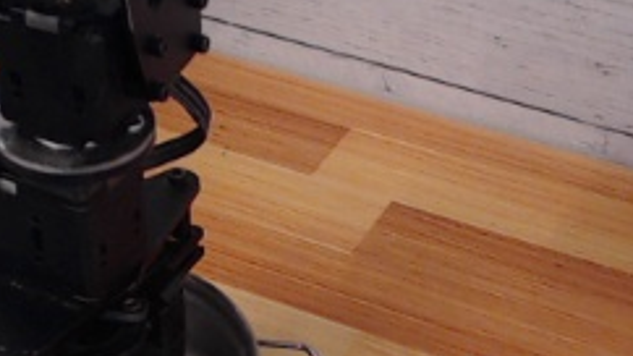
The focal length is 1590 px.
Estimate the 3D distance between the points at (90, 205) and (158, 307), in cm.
5.6
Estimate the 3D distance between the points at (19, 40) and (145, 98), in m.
0.04
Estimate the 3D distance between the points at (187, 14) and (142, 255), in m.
0.07
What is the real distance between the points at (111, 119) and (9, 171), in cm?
3.3
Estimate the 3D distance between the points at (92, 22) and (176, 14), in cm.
2.9
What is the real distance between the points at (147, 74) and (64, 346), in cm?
7.8
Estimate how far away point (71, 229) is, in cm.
39.4
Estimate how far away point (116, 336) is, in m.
0.44
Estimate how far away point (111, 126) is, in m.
0.38
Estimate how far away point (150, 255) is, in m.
0.43
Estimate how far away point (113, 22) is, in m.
0.37
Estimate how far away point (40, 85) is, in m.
0.38
